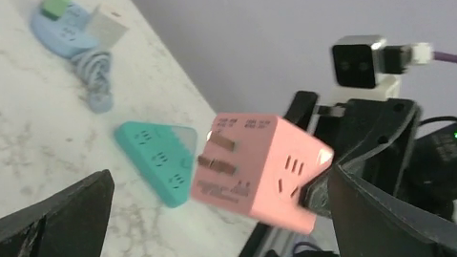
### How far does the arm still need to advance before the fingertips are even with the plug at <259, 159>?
Around 1.6 inches forward.

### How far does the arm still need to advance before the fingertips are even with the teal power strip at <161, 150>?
Around 10.5 inches forward.

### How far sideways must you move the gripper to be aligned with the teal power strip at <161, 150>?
3.6 inches to the left or so.

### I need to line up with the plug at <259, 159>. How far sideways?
Roughly 0.9 inches to the right.

